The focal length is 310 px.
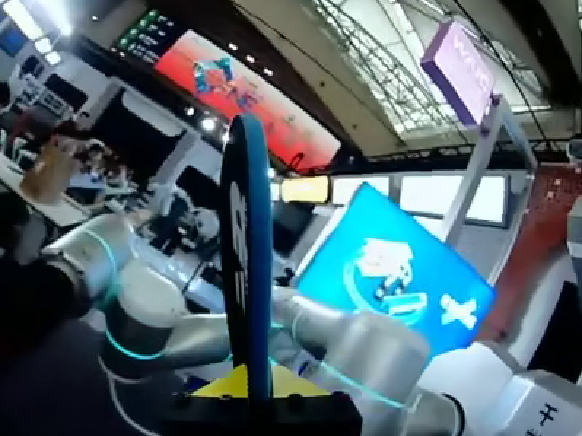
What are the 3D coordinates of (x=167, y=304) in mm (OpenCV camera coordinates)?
(-163, 112, 372)

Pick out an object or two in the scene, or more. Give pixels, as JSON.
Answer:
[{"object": "insole", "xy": [245, 252]}]

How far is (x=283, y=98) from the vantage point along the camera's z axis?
22.527 ft

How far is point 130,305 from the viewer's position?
1.123ft

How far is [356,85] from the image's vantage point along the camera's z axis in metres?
6.10

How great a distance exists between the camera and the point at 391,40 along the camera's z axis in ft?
17.75

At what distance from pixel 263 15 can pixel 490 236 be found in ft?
19.58

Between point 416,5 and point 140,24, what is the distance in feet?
19.68

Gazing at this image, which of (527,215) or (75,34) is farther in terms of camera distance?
(75,34)

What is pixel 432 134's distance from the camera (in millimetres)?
5296

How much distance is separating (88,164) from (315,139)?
4.95 meters

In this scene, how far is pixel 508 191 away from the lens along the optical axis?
2.40 metres

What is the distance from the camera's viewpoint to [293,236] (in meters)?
6.11

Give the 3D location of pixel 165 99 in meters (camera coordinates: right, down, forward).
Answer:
(-2.758, -2.728, 6.207)

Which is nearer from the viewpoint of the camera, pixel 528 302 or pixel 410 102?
pixel 528 302

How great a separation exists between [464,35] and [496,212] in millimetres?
1586

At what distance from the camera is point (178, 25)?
596.7cm

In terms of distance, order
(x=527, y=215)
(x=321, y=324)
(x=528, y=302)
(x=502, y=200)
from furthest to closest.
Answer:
(x=502, y=200) > (x=527, y=215) > (x=528, y=302) > (x=321, y=324)
